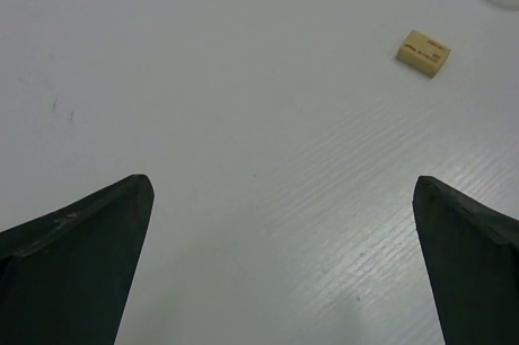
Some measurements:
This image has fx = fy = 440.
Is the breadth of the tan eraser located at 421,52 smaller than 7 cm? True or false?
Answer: true
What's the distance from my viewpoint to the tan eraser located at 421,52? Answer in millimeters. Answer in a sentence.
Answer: Along the camera's viewing axis, the tan eraser located at 421,52 is 314 mm out.
